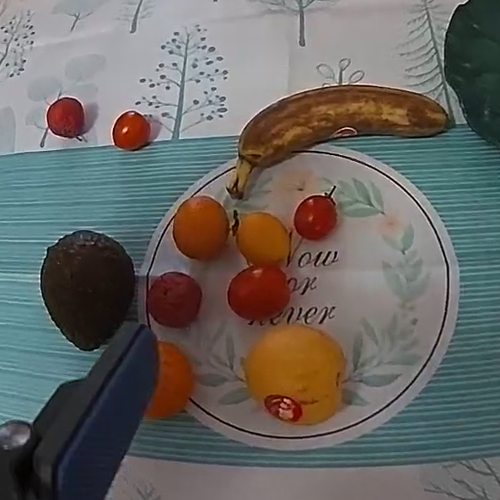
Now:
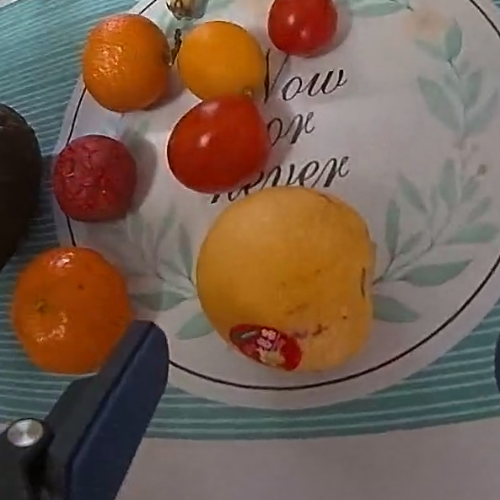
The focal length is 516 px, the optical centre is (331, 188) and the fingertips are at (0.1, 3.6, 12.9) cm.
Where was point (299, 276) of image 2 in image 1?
[305, 372]
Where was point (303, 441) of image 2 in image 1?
[294, 470]
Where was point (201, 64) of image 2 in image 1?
[252, 240]
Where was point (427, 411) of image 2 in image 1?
[369, 457]
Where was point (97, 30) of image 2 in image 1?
[185, 204]
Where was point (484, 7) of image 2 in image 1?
[430, 216]
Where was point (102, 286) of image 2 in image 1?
[177, 367]
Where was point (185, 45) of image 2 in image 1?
[241, 224]
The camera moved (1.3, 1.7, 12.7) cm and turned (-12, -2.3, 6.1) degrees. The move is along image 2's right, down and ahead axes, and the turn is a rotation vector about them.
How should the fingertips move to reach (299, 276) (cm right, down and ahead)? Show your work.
In image 1: (305, 372)
Lens distortion: small
With the camera's turn undone = (305, 372) rotated by (12, 2.3, -6.1) degrees = (340, 258)
Shift in x = 340 - 299 = 41 px
Pixels from centre = 340 - 331 = 9 px
Depth = (focal length * move right - pixels from centre * move ahead) / shift = (516 * 1.3 - 9 * 12.7) / 41 = (670.8 - 114.3) / 41 = 556.5 / 41 = 13.6 cm
Right of the camera = (x - centre x) * depth / focal length = (299 - 331) * 13.6 / 516 = -0.8 cm
Down from the camera = (y - centre y) * depth / focal length = (276 - 188) * 13.6 / 516 = 2.3 cm
Offset = (right, down, depth) - fingertips = (-0.8, 2.3, 13.6) - (0.1, 3.6, 12.9) = (-0.9, -1.3, 0.7) cm
Between the fingers? maybe
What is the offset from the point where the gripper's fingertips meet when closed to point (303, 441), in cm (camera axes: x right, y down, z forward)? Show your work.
In image 1: (294, 470)
Lens distortion: too large to triangulate
Depth by eye: about 15.9 cm
Right of the camera: about -0.9 cm
Down from the camera: about 8.5 cm
Offset = (right, down, depth) - fingertips = (-0.9, 8.5, 15.9) - (0.1, 3.6, 12.9) = (-1.0, 4.9, 3.0) cm
Between the fingers? no
